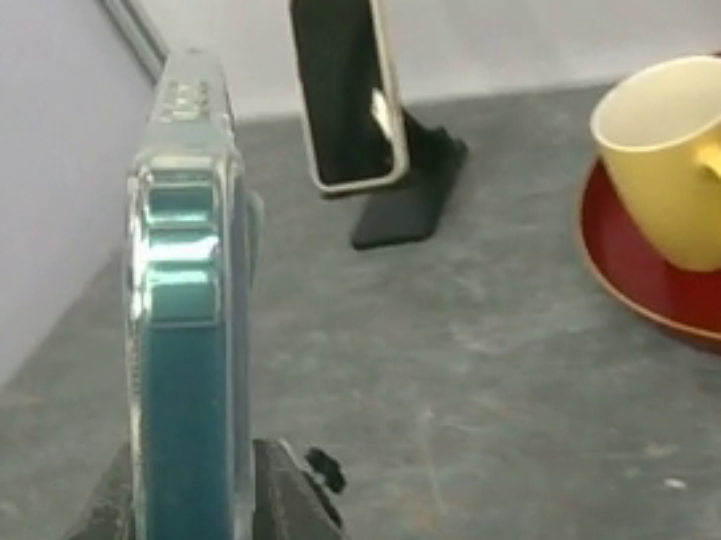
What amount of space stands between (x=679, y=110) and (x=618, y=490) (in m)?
0.212

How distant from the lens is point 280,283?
2.716ft

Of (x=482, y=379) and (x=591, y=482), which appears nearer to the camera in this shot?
(x=591, y=482)

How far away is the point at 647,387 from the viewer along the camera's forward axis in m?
0.591

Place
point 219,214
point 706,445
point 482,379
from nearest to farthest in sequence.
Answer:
1. point 219,214
2. point 706,445
3. point 482,379

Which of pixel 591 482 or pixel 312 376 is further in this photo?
pixel 312 376

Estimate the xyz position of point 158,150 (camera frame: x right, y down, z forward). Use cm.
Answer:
(-1.9, -1.1, 9.7)

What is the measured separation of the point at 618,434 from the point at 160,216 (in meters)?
0.518

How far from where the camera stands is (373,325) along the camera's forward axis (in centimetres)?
73.4

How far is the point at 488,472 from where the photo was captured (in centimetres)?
59.3

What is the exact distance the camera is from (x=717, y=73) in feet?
1.951

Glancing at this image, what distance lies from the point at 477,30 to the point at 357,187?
215mm

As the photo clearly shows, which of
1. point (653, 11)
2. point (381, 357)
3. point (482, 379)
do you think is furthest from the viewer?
point (653, 11)

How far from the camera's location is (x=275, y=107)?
1095mm

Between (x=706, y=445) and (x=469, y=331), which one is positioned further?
(x=469, y=331)

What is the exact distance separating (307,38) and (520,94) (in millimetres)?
200

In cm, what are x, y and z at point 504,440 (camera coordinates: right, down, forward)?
(8.0, 9.8, 60.5)

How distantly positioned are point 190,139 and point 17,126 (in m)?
0.949

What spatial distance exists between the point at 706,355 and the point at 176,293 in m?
0.543

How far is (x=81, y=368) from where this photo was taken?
86.6cm

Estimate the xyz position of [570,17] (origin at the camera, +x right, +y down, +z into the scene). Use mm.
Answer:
(161, -197, 851)

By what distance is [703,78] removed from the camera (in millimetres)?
600

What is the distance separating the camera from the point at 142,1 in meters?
1.072
